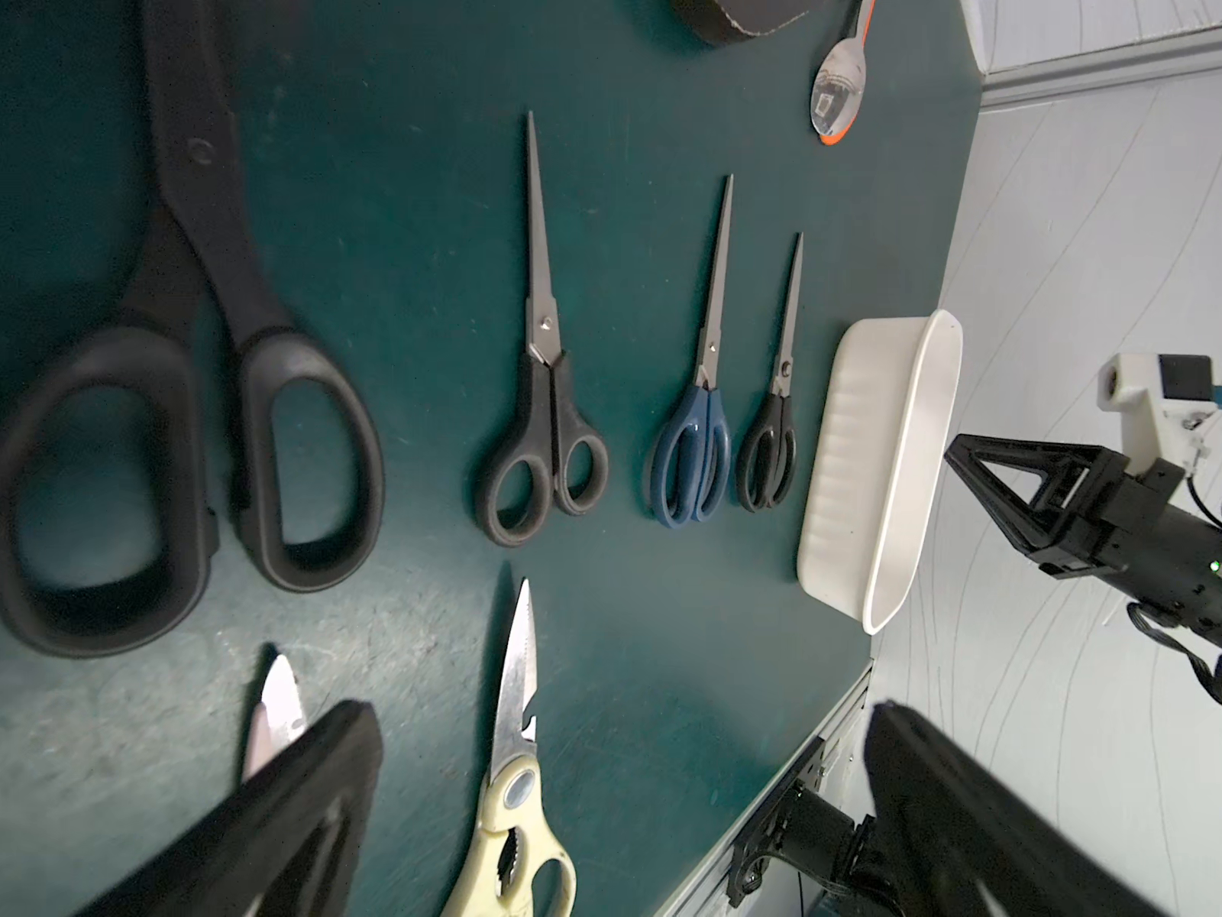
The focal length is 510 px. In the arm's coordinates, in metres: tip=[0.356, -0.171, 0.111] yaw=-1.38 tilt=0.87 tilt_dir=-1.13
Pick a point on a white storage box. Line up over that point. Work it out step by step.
White storage box: pixel (894, 374)
Where the gripper would land: (379, 555)
Error right in the image ≈ 0.346 m
Error up in the image ≈ 0.017 m
Image right, in the arm's axes = (cos(yaw), sin(yaw)) = (cos(-1.38), sin(-1.38)) = (0.190, -0.982)
Image up, in the arm's axes = (-sin(yaw), cos(yaw)) = (0.982, 0.190)
Move = error right × image right + error up × image up = 0.346 × (0.190, -0.982) + 0.017 × (0.982, 0.190) = (0.082, -0.337) m
Goal = tip + move = (0.356, -0.171) + (0.082, -0.337) = (0.438, -0.508) m
Distance to move = √(0.082² + (-0.337)²) = 0.347 m
Lined up to begin with (within 0.02 m)? 0.347 ≥ 0.02, so no
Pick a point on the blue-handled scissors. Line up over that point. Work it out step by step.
Blue-handled scissors: pixel (690, 453)
Where the gripper would land: (379, 555)
Error right in the image ≈ 0.155 m
Error up in the image ≈ -0.003 m
Image right, in the arm's axes = (cos(yaw), sin(yaw)) = (cos(-1.38), sin(-1.38)) = (0.190, -0.982)
Image up, in the arm's axes = (-sin(yaw), cos(yaw)) = (0.982, 0.190)
Move = error right × image right + error up × image up = 0.155 × (0.190, -0.982) + (-0.003) × (0.982, 0.190) = (0.027, -0.153) m
Goal = tip + move = (0.356, -0.171) + (0.027, -0.153) = (0.383, -0.324) m
Distance to move = √(0.027² + (-0.153)²) = 0.155 m
Lined up to begin with (within 0.02 m)? 0.155 ≥ 0.02, so no
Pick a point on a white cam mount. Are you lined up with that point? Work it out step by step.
White cam mount: pixel (1159, 390)
Where the gripper would land: (379, 555)
Error right in the image ≈ 0.396 m
Error up in the image ≈ 0.015 m
Image right, in the arm's axes = (cos(yaw), sin(yaw)) = (cos(-1.38), sin(-1.38)) = (0.190, -0.982)
Image up, in the arm's axes = (-sin(yaw), cos(yaw)) = (0.982, 0.190)
Move = error right × image right + error up × image up = 0.396 × (0.190, -0.982) + 0.015 × (0.982, 0.190) = (0.090, -0.386) m
Goal = tip + move = (0.356, -0.171) + (0.090, -0.386) = (0.446, -0.557) m
Distance to move = √(0.090² + (-0.386)²) = 0.396 m
Lined up (within 0.02 m)? 0.396 ≥ 0.02, so no
